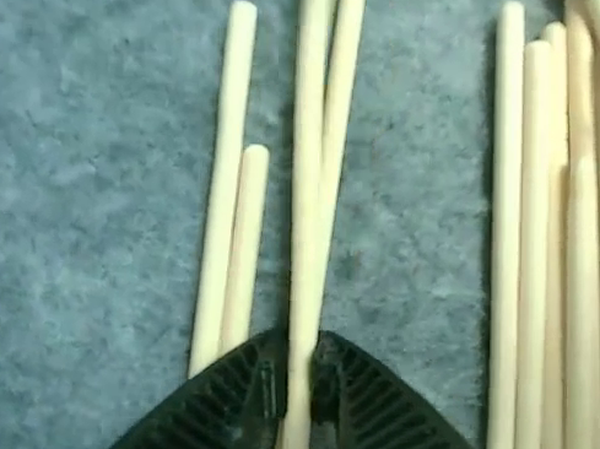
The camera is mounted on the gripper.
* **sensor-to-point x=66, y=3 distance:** 12.1 cm.
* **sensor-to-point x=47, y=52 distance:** 12.0 cm.
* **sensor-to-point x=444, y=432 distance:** 9.0 cm.
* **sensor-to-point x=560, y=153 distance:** 11.9 cm.
